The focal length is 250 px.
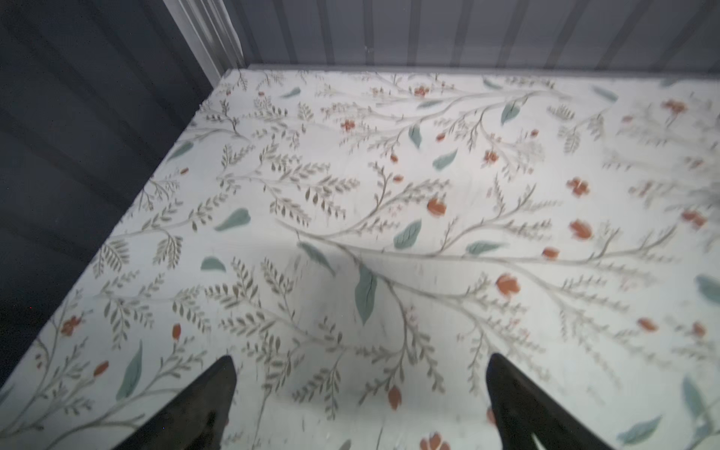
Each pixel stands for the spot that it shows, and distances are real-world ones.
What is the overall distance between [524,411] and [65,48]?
1.245 ft

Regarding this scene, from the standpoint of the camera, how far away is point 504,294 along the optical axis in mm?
171

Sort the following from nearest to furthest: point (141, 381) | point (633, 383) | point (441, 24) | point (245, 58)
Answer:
1. point (633, 383)
2. point (141, 381)
3. point (441, 24)
4. point (245, 58)

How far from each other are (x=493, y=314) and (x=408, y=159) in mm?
139

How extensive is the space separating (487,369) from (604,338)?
12.0 cm

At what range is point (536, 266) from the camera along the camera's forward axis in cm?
17.8

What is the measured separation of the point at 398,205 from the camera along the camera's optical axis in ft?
0.697

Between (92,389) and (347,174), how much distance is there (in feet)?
0.746

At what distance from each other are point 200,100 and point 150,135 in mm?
93

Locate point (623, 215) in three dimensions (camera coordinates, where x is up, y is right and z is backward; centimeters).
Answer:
(0.6, 20.0, -19.1)

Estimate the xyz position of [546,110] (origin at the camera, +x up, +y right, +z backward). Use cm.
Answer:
(10.6, 18.7, -25.2)

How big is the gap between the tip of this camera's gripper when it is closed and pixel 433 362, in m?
0.082

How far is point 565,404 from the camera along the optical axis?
140 millimetres

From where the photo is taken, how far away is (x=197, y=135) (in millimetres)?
278

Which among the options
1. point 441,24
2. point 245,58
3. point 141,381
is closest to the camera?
point 141,381

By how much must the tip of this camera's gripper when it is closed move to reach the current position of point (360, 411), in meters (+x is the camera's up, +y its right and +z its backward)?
(-0.051, 0.001, -0.052)

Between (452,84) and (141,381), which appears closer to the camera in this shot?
(141,381)

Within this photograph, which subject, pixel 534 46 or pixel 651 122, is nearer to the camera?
pixel 651 122

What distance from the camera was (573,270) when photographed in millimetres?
175

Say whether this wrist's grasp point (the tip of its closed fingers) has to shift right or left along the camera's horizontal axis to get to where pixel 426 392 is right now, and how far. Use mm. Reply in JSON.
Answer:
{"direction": "right", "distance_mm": 40}

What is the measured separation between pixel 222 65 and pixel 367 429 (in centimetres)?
44.1

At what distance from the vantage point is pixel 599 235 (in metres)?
0.186

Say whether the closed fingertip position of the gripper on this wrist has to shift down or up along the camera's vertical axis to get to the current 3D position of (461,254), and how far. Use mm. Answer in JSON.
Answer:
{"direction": "up", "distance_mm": 30}

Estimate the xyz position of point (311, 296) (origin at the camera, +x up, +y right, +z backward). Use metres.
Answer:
(-0.048, -0.035, -0.181)

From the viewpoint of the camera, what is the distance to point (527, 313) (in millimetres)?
164

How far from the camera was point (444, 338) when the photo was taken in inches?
6.34

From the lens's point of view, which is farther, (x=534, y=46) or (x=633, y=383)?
(x=534, y=46)
